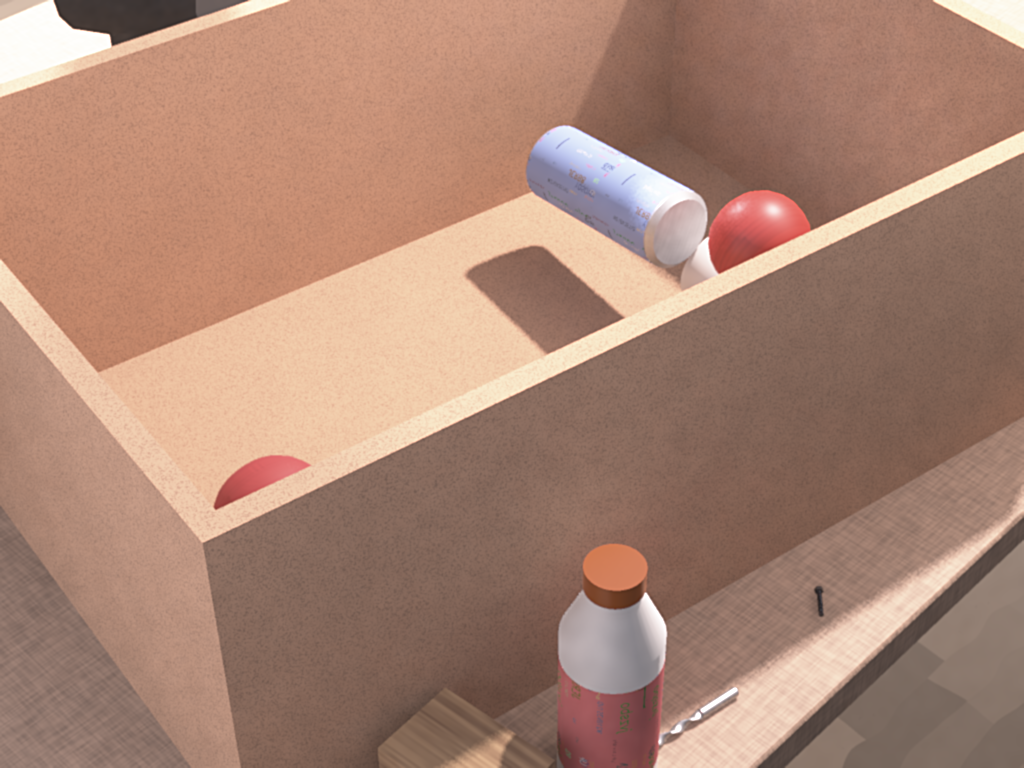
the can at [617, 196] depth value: 1157 millimetres
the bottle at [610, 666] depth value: 845 millimetres
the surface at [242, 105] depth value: 1130 millimetres
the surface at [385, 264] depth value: 1264 millimetres
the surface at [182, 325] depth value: 1197 millimetres
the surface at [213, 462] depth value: 1108 millimetres
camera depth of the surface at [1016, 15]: 1535 millimetres
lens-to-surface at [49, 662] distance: 989 millimetres
